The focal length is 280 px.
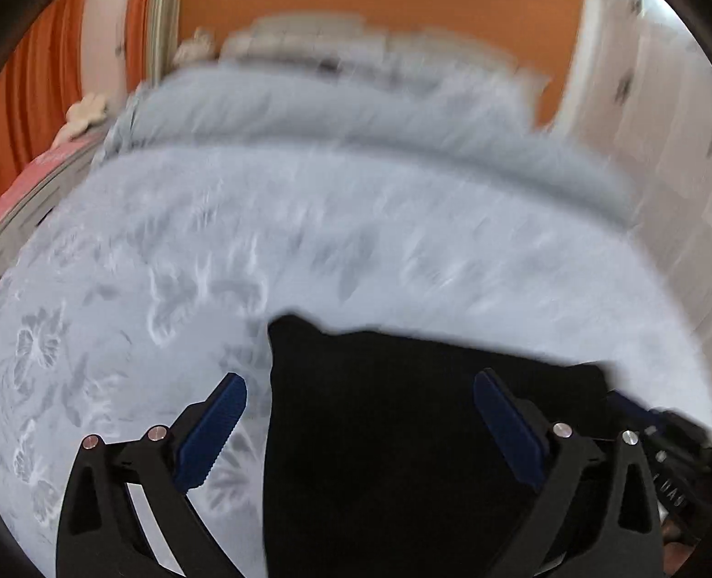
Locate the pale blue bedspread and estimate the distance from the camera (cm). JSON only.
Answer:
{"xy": [314, 250], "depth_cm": 31.6}

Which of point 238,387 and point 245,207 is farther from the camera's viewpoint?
point 245,207

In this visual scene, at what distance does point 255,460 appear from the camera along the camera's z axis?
0.162m

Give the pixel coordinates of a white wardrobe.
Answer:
[656,131]

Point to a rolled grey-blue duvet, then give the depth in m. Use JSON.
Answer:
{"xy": [360, 122], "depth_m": 0.561}

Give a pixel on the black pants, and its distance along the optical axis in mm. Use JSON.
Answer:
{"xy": [405, 432], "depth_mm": 177}

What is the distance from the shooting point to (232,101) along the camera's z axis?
1.799 ft

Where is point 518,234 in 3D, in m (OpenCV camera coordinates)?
(0.266, -0.089, 0.401)

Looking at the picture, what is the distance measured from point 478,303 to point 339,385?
178mm

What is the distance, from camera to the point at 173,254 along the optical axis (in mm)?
290

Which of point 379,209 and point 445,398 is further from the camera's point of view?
point 379,209

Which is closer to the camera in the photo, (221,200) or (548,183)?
(221,200)

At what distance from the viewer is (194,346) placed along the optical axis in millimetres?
216

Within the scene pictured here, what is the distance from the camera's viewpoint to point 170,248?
0.297 meters

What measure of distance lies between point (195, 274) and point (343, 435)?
0.226m

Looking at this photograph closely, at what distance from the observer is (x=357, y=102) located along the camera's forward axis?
21.95 inches

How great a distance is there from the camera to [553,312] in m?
0.290

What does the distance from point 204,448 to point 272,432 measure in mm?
111

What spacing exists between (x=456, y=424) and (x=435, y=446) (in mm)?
24

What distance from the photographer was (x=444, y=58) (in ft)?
3.322

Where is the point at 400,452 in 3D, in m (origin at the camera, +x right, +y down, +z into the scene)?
(0.030, 0.111, 0.167)
